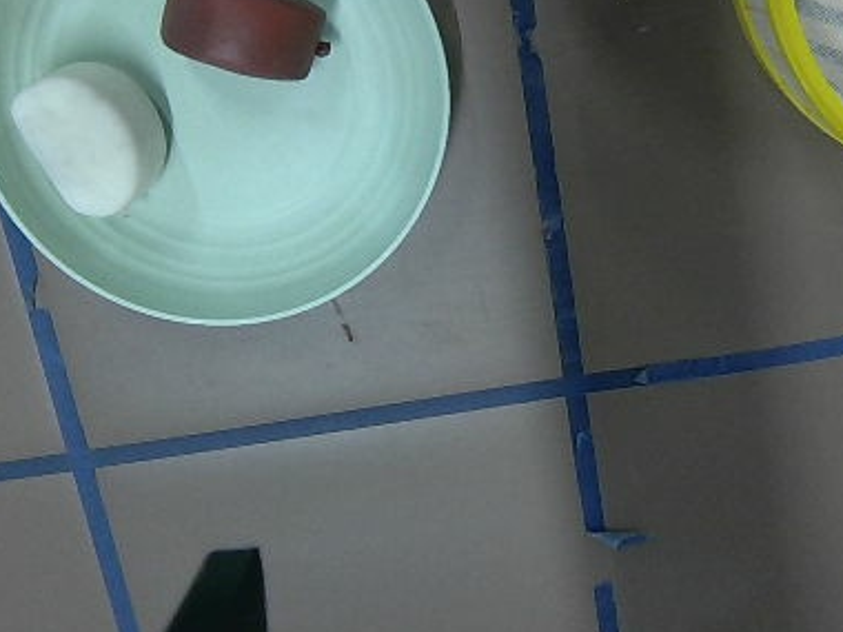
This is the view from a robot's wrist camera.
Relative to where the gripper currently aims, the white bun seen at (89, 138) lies 17.6 centimeters to the left and 5.5 centimeters up.
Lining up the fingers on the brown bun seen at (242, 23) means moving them 11.1 centimeters to the left and 10.0 centimeters up.
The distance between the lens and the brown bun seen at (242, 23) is 40.0 centimeters.
